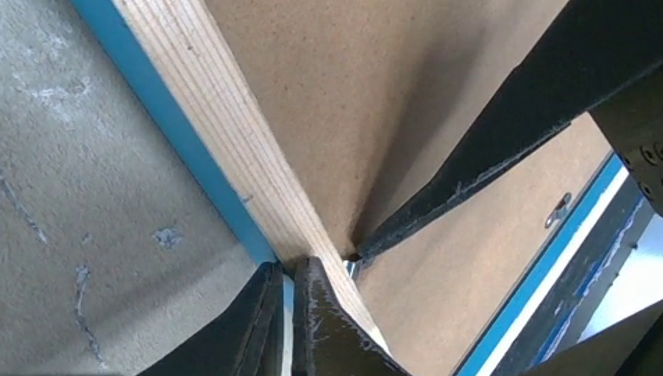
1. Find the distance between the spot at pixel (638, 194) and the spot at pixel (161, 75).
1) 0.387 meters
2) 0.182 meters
1
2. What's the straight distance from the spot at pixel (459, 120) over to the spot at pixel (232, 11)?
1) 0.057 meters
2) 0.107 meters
2
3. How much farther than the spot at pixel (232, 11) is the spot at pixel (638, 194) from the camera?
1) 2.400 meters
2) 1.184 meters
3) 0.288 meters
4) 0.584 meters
3
